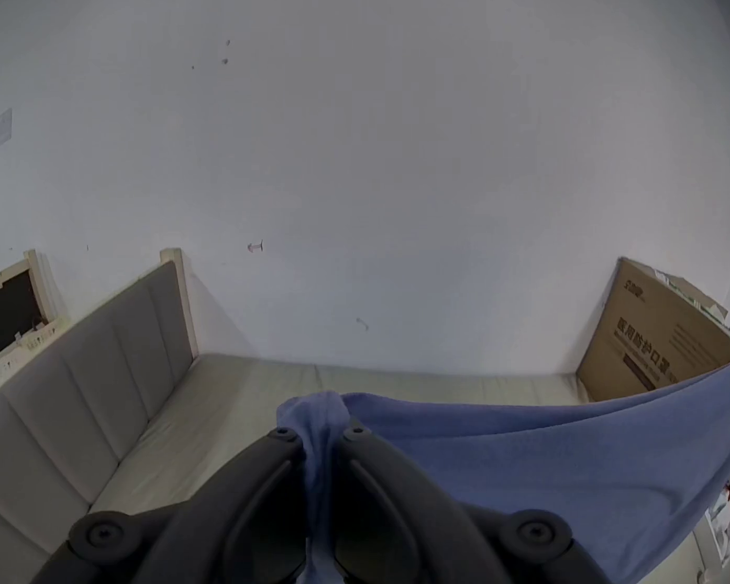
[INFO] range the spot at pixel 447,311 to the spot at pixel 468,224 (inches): 11
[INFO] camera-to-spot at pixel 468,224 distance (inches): 32
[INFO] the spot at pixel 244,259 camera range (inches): 33
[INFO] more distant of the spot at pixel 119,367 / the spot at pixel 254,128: spot at pixel 254,128
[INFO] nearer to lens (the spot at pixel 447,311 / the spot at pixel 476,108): spot at pixel 476,108
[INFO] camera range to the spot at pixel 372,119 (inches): 27
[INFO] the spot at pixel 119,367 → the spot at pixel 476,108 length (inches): 44
